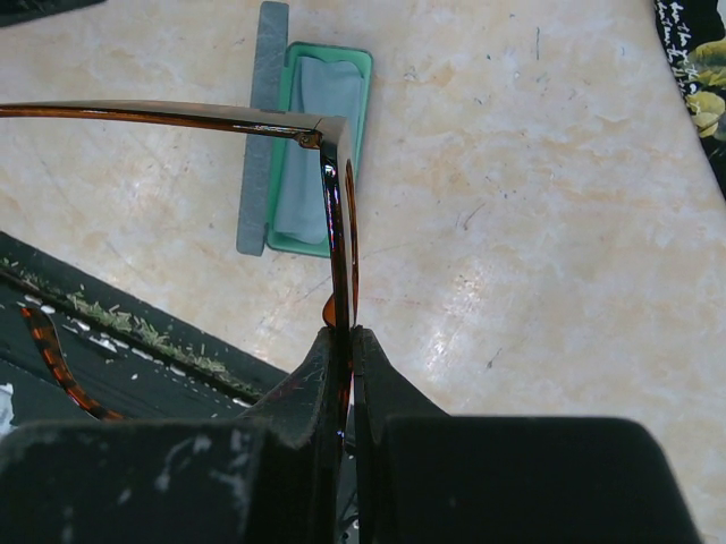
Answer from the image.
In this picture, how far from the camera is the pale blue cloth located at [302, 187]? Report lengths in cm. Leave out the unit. 36.0
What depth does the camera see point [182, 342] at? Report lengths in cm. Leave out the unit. 39.8
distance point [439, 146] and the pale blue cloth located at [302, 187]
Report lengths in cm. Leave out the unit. 11.5
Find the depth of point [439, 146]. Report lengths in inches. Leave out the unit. 14.0
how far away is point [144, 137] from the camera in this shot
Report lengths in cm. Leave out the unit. 36.4
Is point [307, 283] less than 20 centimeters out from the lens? No.
